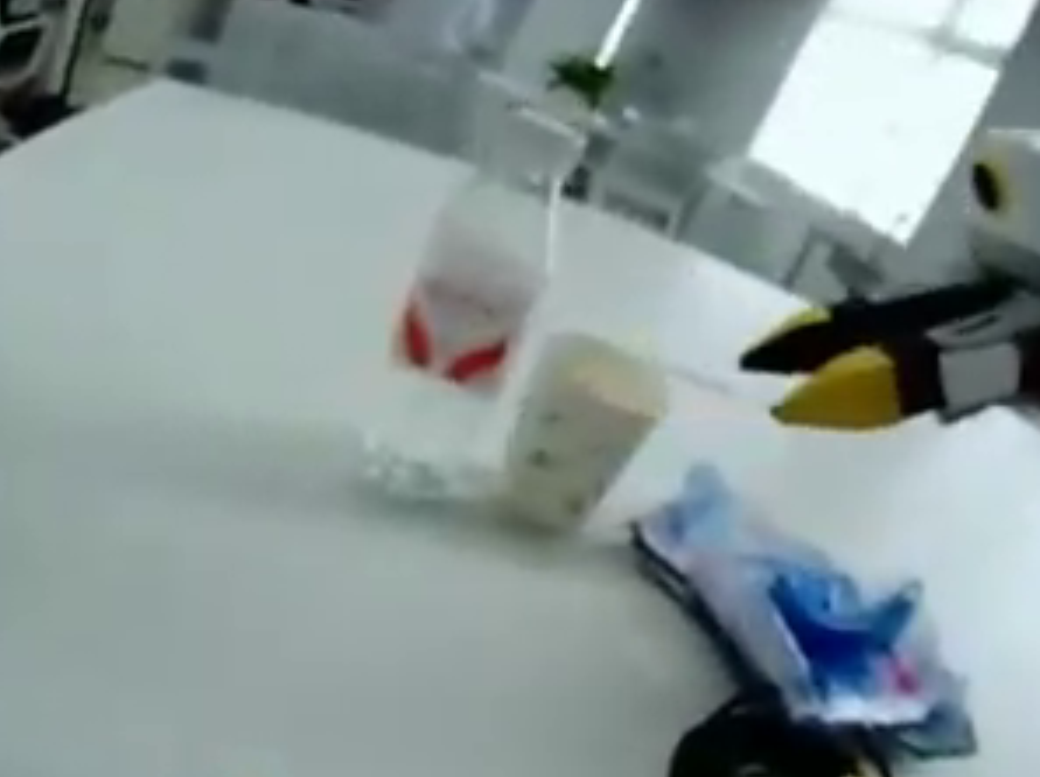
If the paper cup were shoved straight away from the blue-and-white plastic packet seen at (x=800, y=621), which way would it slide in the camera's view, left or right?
left

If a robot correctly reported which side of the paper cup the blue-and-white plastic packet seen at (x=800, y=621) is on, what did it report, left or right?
right

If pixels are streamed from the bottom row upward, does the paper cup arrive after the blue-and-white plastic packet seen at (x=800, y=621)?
yes

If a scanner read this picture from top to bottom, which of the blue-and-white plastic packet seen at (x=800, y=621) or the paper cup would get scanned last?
the blue-and-white plastic packet

